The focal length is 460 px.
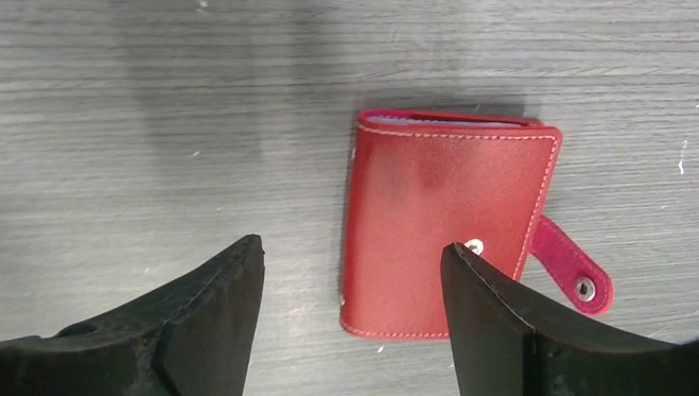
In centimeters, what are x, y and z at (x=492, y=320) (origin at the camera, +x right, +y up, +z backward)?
(2.9, -2.5, -9.2)

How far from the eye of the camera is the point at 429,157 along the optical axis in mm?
164

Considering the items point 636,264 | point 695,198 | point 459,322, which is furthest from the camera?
point 636,264

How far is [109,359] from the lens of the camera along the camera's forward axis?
0.192ft

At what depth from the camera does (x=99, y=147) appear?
16.4 centimetres

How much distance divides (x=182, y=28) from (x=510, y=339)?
0.131 m

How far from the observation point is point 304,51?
155 millimetres

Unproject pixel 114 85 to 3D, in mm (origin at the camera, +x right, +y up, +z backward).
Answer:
(-78, 37, -153)

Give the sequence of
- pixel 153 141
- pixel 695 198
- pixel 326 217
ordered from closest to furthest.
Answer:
pixel 153 141, pixel 326 217, pixel 695 198

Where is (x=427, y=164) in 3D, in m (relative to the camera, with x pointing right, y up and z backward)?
(0.028, 0.012, -0.166)

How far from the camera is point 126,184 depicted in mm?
174

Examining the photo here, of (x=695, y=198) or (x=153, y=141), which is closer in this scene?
(x=153, y=141)

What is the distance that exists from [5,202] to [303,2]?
0.433 ft

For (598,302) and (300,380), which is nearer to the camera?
(598,302)

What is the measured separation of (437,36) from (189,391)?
0.132 metres

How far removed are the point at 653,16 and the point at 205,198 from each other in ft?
0.597

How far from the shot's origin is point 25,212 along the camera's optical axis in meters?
0.175

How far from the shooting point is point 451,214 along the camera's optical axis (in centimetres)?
17.8

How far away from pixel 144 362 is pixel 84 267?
0.487 feet

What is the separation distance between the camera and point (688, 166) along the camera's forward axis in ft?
0.679

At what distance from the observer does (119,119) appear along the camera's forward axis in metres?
0.160

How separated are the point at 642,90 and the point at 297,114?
13.8cm
